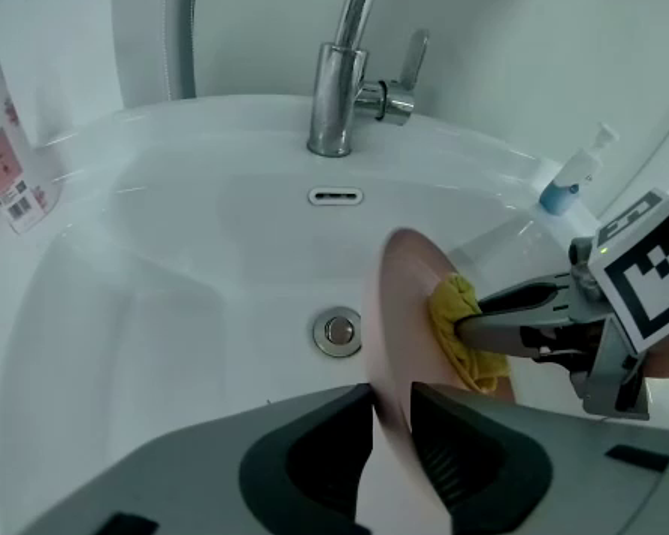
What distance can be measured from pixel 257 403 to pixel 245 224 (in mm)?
182

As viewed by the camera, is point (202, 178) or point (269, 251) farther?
point (269, 251)

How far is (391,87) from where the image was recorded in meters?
0.187

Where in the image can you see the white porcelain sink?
(158, 289)

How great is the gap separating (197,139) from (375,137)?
204 mm

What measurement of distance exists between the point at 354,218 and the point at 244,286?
0.504ft

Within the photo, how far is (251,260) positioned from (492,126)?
21.40 inches

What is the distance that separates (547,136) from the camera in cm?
37.2

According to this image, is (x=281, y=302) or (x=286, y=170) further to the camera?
(x=281, y=302)

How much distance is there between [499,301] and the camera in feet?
0.573

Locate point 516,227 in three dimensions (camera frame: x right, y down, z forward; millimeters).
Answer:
(268, -63, 268)

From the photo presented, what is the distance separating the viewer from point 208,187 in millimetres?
202

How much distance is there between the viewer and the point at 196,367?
8.93 inches

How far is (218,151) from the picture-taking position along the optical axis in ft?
0.718

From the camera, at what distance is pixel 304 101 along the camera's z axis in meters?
0.231

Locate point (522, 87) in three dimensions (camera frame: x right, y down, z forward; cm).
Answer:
(36.9, -39.3, 29.9)

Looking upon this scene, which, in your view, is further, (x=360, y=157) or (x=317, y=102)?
(x=360, y=157)

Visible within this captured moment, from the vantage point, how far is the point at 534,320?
115 millimetres
